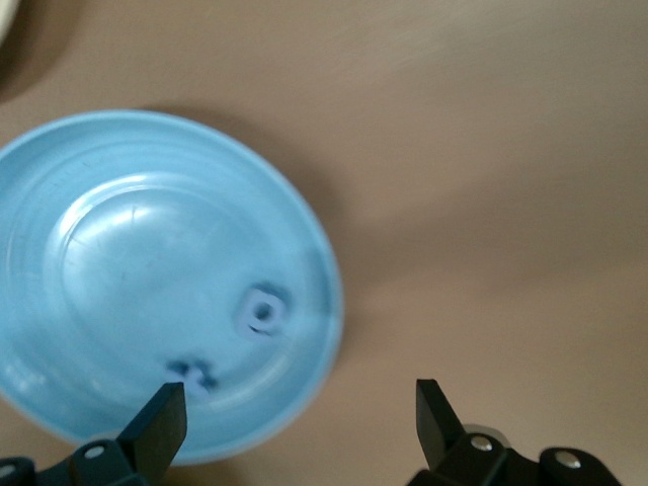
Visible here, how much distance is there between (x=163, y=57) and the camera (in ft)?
0.628

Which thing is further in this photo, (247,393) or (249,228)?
(247,393)

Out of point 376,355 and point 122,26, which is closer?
point 122,26

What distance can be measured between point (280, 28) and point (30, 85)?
0.420 ft

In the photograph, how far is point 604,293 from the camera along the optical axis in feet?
0.777

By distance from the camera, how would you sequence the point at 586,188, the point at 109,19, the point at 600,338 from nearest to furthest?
the point at 109,19 < the point at 586,188 < the point at 600,338

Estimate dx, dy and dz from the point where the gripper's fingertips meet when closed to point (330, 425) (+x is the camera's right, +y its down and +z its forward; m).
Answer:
(0.014, 0.062, 0.098)

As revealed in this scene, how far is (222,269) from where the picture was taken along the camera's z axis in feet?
0.720

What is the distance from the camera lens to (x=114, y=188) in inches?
7.99

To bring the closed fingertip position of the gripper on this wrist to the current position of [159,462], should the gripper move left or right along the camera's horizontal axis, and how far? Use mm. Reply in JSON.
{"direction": "left", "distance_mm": 43}

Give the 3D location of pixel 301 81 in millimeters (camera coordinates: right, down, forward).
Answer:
(-12, -82, 196)

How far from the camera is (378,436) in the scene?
266 mm

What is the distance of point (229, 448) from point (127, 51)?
0.224m

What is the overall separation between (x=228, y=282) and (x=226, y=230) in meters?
0.031

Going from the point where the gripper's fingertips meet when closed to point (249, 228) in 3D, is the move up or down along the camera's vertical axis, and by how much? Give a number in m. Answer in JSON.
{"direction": "up", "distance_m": 0.069}

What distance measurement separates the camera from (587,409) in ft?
0.865

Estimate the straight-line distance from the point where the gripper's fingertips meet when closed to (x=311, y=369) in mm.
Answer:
58

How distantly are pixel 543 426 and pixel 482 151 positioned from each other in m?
0.196

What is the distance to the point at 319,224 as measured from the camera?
21.9cm

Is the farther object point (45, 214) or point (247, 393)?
point (247, 393)

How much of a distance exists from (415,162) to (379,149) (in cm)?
2.1

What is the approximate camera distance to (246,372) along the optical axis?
23.6 centimetres

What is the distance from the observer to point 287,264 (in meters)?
0.216

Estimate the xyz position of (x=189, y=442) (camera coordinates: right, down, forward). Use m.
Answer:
(-0.083, 0.121, 0.236)

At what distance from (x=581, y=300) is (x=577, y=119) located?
4.25 inches

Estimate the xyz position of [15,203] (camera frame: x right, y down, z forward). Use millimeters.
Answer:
(-157, -21, 196)

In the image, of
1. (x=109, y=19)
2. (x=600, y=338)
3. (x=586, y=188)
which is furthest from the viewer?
(x=600, y=338)
